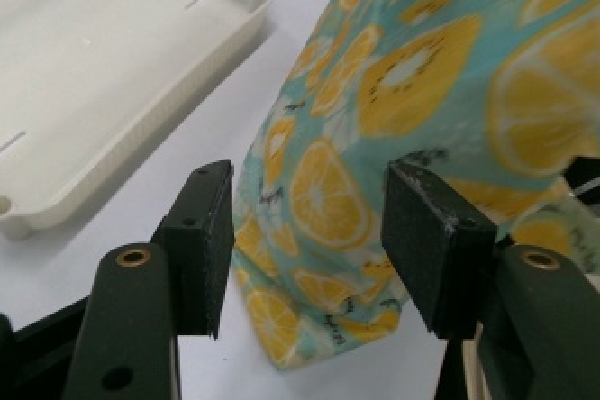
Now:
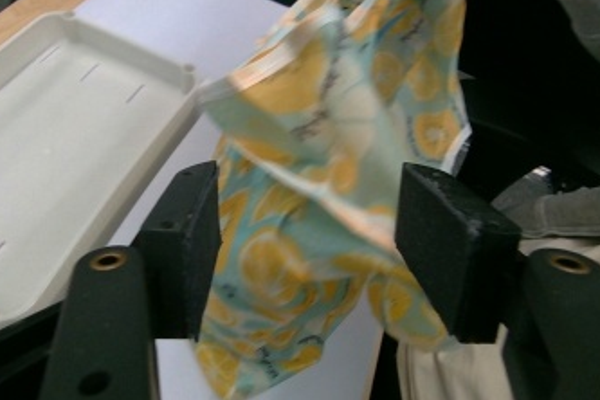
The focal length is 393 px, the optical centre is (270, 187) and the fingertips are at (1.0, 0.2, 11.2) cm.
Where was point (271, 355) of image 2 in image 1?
[351, 312]
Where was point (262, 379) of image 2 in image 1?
[326, 343]
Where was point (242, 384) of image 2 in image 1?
[303, 346]
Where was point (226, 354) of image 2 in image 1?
[284, 306]
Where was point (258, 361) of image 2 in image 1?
[322, 321]
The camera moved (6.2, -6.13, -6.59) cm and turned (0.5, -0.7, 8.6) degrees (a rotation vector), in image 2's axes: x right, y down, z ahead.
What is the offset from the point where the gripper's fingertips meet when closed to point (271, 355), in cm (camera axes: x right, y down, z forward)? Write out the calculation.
Match in image 1: (351, 312)
Lens distortion: small
Without the rotation = (351, 312) rotated by (-0.5, 0.7, -8.6) degrees = (374, 302)
Parallax in x = 374 - 271 = 103 px
Pixels from centre = 374 - 270 = 104 px
Depth = (focal length * move right - pixels from centre * move ahead) / parallax = (393 * 6.2 - 104 * (-6.59)) / 103 = (2436.6 - (-685.36)) / 103 = 3121.96 / 103 = 30.3 cm
Right of the camera = (x - centre x) * depth / focal length = (271 - 270) * 30.3 / 393 = 0.1 cm
Down from the camera = (y - centre y) * depth / focal length = (355 - 187) * 30.3 / 393 = 13.0 cm
From the fingertips = (right, down, depth) - fingertips = (0.1, 13.0, 30.3) - (1.0, 0.2, 11.2) = (-0.9, 12.8, 19.1) cm
Between the fingers? no
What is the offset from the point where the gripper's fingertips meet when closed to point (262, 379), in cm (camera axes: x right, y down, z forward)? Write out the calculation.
Match in image 1: (326, 343)
Lens distortion: small
Without the rotation = (326, 343) rotated by (-0.5, 0.7, -8.6) degrees = (354, 337)
Parallax in x = 354 - 262 = 92 px
Pixels from centre = 354 - 270 = 84 px
Depth = (focal length * move right - pixels from centre * move ahead) / parallax = (393 * 6.2 - 84 * (-6.59)) / 92 = (2436.6 - (-553.56)) / 92 = 2990.16 / 92 = 32.5 cm
Right of the camera = (x - centre x) * depth / focal length = (262 - 270) * 32.5 / 393 = -0.7 cm
Down from the camera = (y - centre y) * depth / focal length = (379 - 187) * 32.5 / 393 = 15.9 cm
From the fingertips = (right, down, depth) - fingertips = (-0.7, 15.9, 32.5) - (1.0, 0.2, 11.2) = (-1.7, 15.7, 21.3) cm
Between the fingers? no
